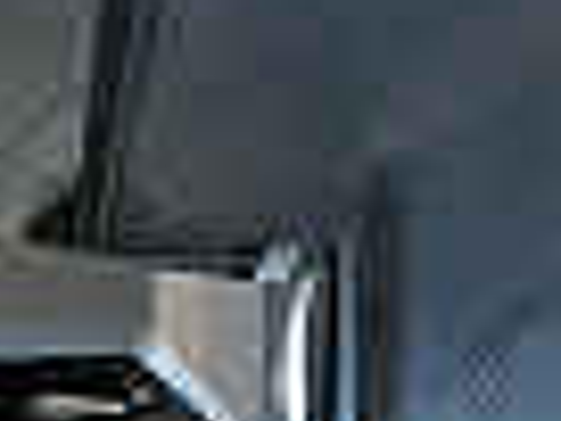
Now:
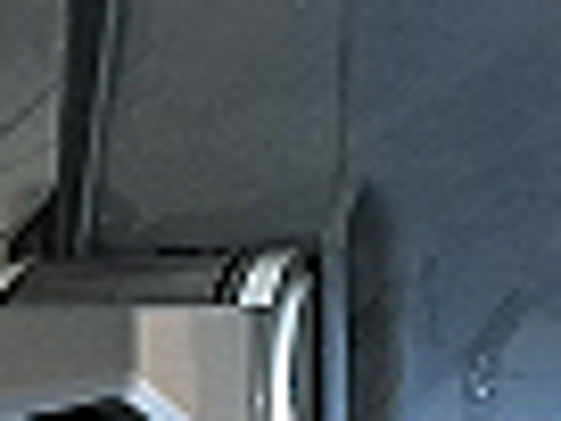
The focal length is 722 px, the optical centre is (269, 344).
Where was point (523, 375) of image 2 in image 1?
[532, 369]
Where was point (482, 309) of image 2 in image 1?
[493, 306]
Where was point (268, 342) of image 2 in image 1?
[282, 323]
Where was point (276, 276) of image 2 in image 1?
[293, 259]
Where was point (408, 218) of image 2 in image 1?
[422, 216]
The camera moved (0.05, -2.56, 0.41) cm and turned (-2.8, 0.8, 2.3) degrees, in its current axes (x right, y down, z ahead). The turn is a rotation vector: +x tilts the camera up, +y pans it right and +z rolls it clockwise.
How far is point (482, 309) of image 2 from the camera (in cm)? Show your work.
Match in image 1: (493, 306)
Lens distortion: small
Without the rotation = (493, 306) rotated by (2.8, -0.8, -2.3) degrees = (480, 262)
Parallax in y = 262 - 309 = -47 px
Pixels from centre = 262 - 344 = -82 px
Depth = (focal length × move down - pixels from centre × move ahead) / parallax = (722 × (-2.56) - (-82) × 0.41) / (-47) = (-1848.32 - (-33.62)) / (-47) = -1814.7 / (-47) = 38.6 cm
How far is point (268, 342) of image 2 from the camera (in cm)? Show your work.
Match in image 1: (282, 323)
Lens distortion: small
Without the rotation = (282, 323) rotated by (2.8, -0.8, -2.3) degrees = (270, 287)
Parallax in y = 287 - 342 = -55 px
Pixels from centre = 287 - 344 = -57 px
Depth = (focal length × move down - pixels from centre × move ahead) / parallax = (722 × (-2.56) - (-57) × 0.41) / (-55) = (-1848.32 - (-23.37)) / (-55) = -1824.95 / (-55) = 33.2 cm
